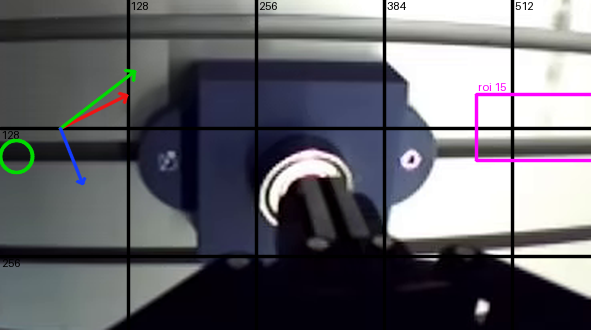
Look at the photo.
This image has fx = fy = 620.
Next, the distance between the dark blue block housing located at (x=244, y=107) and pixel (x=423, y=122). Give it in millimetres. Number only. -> 78
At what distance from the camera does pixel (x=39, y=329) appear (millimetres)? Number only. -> 267
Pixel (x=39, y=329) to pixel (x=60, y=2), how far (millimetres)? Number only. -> 156
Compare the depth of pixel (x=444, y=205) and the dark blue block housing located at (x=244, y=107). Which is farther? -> pixel (x=444, y=205)
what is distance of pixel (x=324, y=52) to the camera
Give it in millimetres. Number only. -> 231
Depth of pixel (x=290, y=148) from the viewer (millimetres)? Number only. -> 213
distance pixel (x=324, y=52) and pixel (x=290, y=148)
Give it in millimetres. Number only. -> 43
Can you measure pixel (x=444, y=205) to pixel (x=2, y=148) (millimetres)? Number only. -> 193
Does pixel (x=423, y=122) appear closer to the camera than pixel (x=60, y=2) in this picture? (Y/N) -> N
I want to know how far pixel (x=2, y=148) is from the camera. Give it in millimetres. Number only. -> 231
